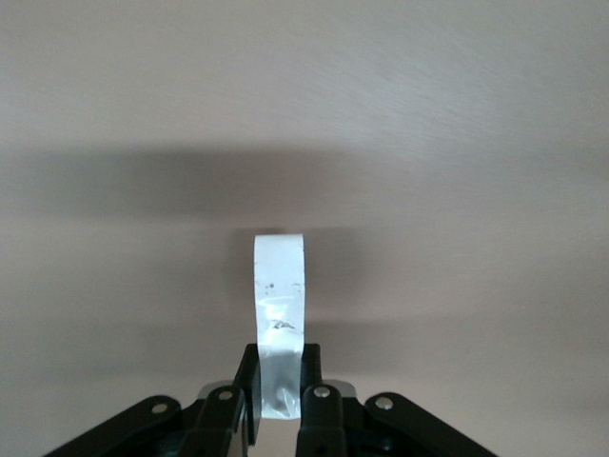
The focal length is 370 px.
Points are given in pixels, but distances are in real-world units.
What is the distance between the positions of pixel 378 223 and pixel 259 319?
0.068 metres

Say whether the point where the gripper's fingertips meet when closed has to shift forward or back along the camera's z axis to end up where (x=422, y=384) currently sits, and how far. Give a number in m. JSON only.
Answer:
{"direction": "forward", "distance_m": 0.025}

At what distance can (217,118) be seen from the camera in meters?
0.155

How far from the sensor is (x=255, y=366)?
14.0cm

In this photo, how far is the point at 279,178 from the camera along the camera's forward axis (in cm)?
16.2

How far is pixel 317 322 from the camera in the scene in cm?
17.9

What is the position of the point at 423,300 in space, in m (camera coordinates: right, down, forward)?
(0.056, 0.034, 0.177)

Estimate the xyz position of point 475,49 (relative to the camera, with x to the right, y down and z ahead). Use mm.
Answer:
(69, -75, 150)

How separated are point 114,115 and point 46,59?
0.108ft

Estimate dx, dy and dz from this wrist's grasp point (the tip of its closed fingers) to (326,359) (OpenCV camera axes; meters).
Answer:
(0.021, 0.005, 0.020)

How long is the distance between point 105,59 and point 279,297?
0.391 ft

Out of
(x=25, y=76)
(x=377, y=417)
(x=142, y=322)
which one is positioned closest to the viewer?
(x=377, y=417)

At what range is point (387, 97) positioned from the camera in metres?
0.154

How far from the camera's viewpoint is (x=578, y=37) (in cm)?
15.0

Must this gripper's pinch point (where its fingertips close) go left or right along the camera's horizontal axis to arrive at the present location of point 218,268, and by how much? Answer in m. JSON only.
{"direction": "left", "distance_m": 0.030}

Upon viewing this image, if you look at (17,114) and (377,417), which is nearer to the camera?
(377,417)

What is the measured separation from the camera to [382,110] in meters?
0.156

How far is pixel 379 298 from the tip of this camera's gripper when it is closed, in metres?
0.054

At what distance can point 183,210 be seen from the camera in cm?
16.4

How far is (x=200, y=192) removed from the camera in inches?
6.39

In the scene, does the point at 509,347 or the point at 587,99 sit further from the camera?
the point at 509,347

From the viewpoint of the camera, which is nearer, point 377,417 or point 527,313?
point 377,417

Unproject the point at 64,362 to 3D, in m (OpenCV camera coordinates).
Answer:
(-0.121, 0.066, 0.181)

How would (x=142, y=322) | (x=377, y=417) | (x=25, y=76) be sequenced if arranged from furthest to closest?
(x=142, y=322) → (x=25, y=76) → (x=377, y=417)

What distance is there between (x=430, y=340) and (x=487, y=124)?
0.105 metres

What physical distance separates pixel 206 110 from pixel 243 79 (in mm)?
20

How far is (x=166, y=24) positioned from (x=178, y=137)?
44 millimetres
